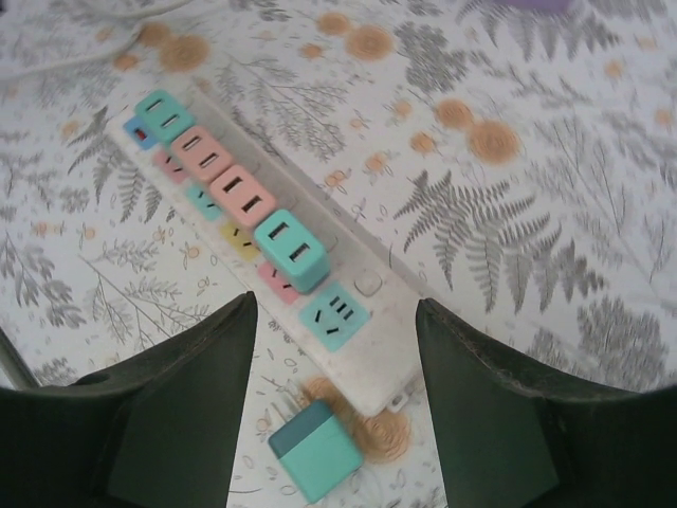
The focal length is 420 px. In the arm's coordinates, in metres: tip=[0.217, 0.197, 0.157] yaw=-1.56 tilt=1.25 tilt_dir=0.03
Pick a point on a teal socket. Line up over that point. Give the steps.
Teal socket: pixel (313, 447)
Spot straight below the gripper: (347, 353)
Error right in the picture ≈ -0.020 m
Error up in the picture ≈ -0.054 m
Picture right, in the arm's axes = (cos(yaw), sin(yaw)) = (cos(-1.56), sin(-1.56)) = (0.011, -1.000)
Picture up, in the arm's axes = (-sin(yaw), cos(yaw)) = (1.000, 0.011)
Move = error right × picture right + error up × picture up = -0.020 × (0.011, -1.000) + (-0.054) × (1.000, 0.011) = (-0.054, 0.019) m
Target = tip + move = (0.217, 0.197) + (-0.054, 0.019) = (0.163, 0.216) m
Length of the move = √((-0.054)² + 0.019²) = 0.057 m
Lined up already (within 0.02 m)? 0.057 ≥ 0.02, so no
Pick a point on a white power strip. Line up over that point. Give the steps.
White power strip: pixel (372, 369)
Spot straight below the gripper: (347, 353)
Error right in the picture ≈ 0.016 m
Error up in the picture ≈ -0.010 m
Picture right, in the arm's axes = (cos(yaw), sin(yaw)) = (cos(-1.56), sin(-1.56)) = (0.011, -1.000)
Picture up, in the arm's axes = (-sin(yaw), cos(yaw)) = (1.000, 0.011)
Move = error right × picture right + error up × picture up = 0.016 × (0.011, -1.000) + (-0.010) × (1.000, 0.011) = (-0.010, -0.016) m
Target = tip + move = (0.217, 0.197) + (-0.010, -0.016) = (0.207, 0.181) m
Length of the move = √((-0.010)² + (-0.016)²) = 0.019 m
Lined up already (within 0.02 m)? 0.019 < 0.02, so yes
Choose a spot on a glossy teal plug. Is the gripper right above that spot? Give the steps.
Glossy teal plug: pixel (161, 111)
Spot straight below the gripper: (347, 353)
Error right in the picture ≈ -0.121 m
Error up in the picture ≈ 0.148 m
Picture right, in the arm's axes = (cos(yaw), sin(yaw)) = (cos(-1.56), sin(-1.56)) = (0.011, -1.000)
Picture up, in the arm's axes = (-sin(yaw), cos(yaw)) = (1.000, 0.011)
Move = error right × picture right + error up × picture up = -0.121 × (0.011, -1.000) + 0.148 × (1.000, 0.011) = (0.147, 0.123) m
Target = tip + move = (0.217, 0.197) + (0.147, 0.123) = (0.364, 0.320) m
Length of the move = √(0.147² + 0.123²) = 0.192 m
Lined up (within 0.02 m)? 0.192 ≥ 0.02, so no
